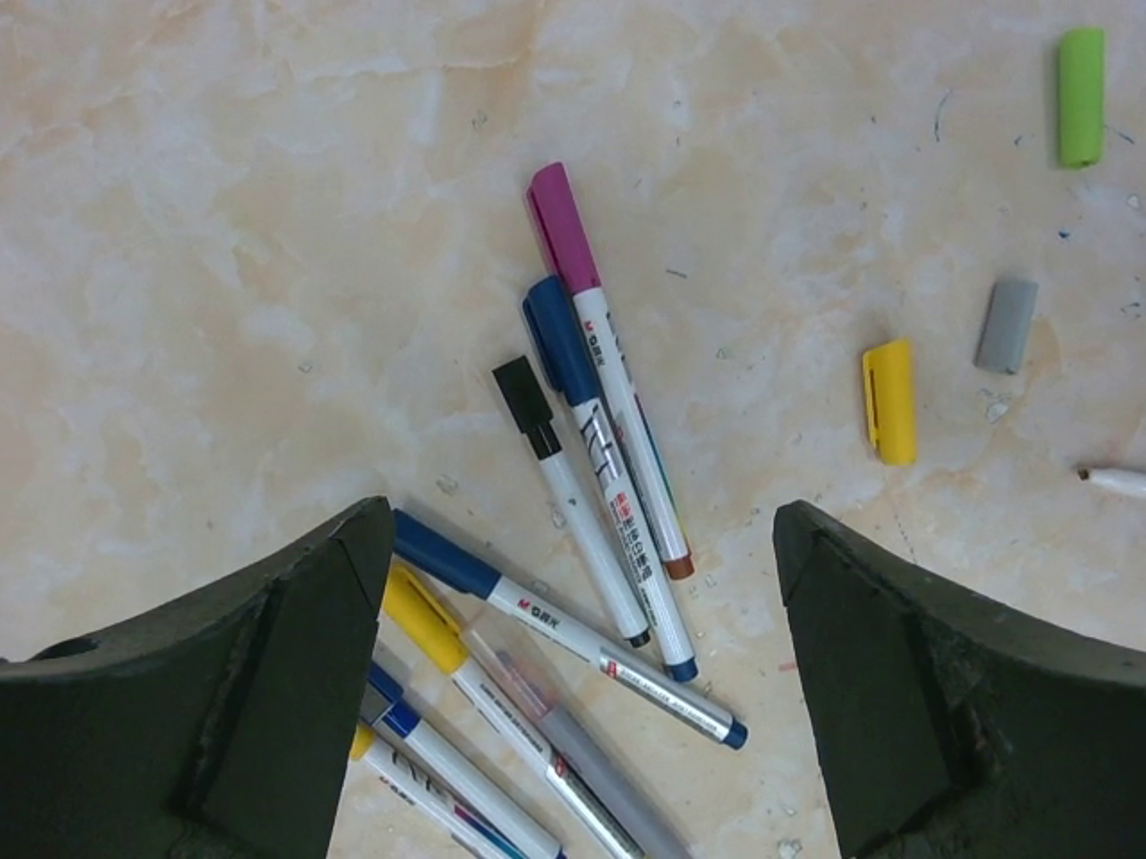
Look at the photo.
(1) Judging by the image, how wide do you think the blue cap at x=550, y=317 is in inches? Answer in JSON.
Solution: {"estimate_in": 0.6}
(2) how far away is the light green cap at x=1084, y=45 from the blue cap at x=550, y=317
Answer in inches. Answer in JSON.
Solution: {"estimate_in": 7.6}
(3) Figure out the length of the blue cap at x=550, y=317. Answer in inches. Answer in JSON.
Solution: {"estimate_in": 1.6}
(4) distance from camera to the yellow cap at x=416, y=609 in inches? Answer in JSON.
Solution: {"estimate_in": 9.1}
